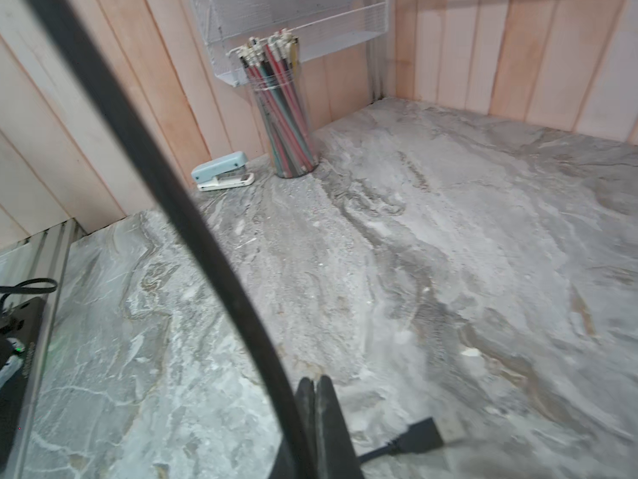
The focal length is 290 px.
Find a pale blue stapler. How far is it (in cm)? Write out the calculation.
Location: (220, 173)
Edge pixels: (196, 183), (244, 167)
Size in the image = √((244 - 196)² + (183 - 167)²) = 51 px
True size ≈ 9.1 cm
Depth = focal length × true size / size in the image = 290 × 9.1 / 51 = 51.7 cm
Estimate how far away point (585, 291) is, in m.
0.24
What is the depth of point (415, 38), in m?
0.61
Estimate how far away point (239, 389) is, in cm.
23.6
